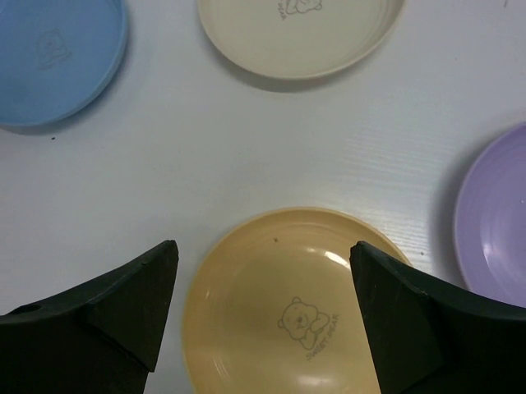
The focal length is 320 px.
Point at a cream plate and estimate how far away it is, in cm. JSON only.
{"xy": [278, 38], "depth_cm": 31.4}
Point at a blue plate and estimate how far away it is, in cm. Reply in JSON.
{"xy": [62, 47], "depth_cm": 34.7}
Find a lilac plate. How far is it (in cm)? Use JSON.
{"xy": [490, 215], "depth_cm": 26.2}
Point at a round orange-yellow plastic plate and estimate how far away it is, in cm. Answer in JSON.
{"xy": [273, 323], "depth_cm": 27.4}
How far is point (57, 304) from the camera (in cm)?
7.7
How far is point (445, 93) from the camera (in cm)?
28.9
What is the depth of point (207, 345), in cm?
27.1
